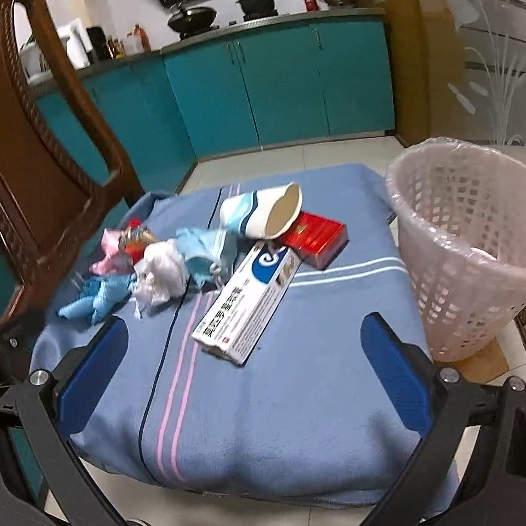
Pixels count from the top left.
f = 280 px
Give the 3D distance separating the red packet at (317, 238) and the cloth at (304, 424). I need it in centimetres. A rough figure will do. Don't use digits. -> Eighteen centimetres
How wide is the red packet at (317, 238) where the fingers would close on it in centimetres? A rough figure will do. Don't use digits. -> Six centimetres
